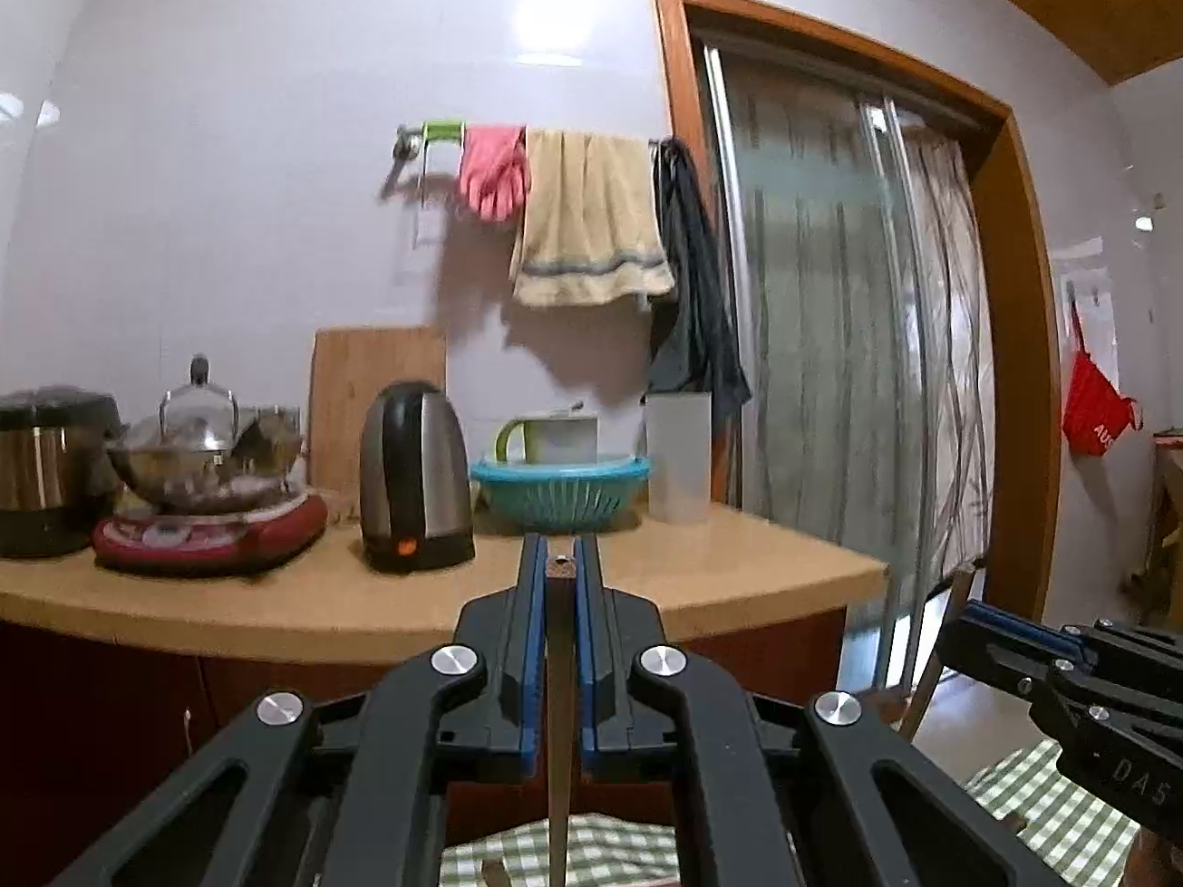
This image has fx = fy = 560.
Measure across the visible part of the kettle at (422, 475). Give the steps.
Real size: about 13.9 cm
Opposite edges: (359, 480), (468, 472)
Size in pixels = sqrt((468 - 359)^2 + (480 - 472)^2) = 109 px
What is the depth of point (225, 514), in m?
0.640
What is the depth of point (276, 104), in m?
0.979
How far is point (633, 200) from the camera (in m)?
1.015
